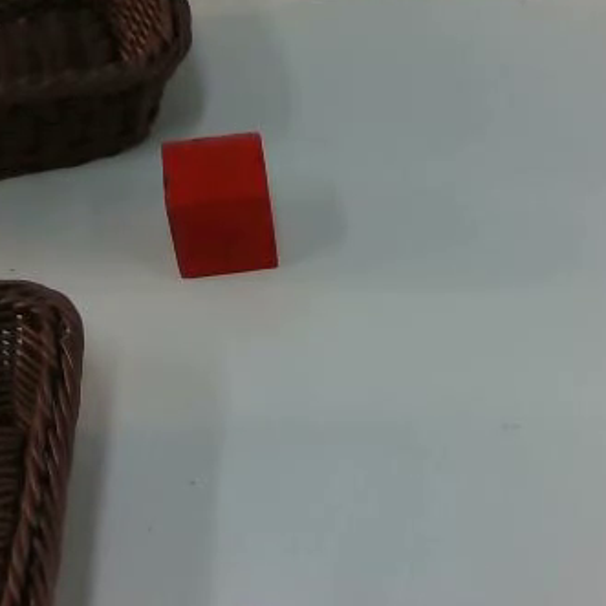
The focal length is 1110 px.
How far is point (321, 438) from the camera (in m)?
0.489
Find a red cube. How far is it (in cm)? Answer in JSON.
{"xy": [218, 202], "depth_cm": 52.3}
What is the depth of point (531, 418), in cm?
49.0
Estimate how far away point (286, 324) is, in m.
0.534
